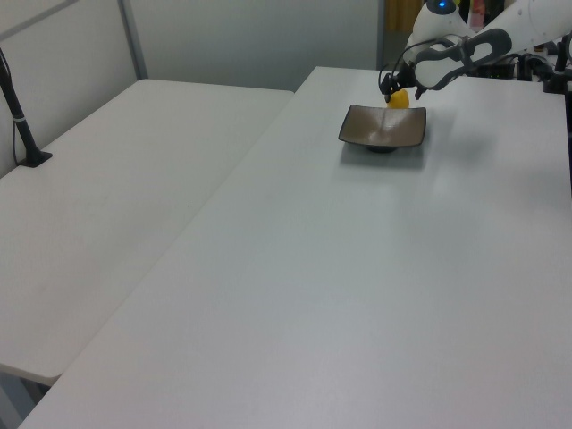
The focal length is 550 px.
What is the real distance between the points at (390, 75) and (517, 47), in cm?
42.1
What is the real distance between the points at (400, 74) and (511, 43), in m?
0.40
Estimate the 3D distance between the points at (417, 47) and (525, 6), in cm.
32.2
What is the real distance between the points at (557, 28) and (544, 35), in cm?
3.1
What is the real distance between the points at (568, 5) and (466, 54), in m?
0.22
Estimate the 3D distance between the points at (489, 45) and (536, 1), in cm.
11.8
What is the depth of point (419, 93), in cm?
157.4
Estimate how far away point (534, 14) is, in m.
1.06
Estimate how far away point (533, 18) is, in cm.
106.8
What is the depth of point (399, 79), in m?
1.50
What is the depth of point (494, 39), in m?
1.12
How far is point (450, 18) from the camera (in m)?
1.27
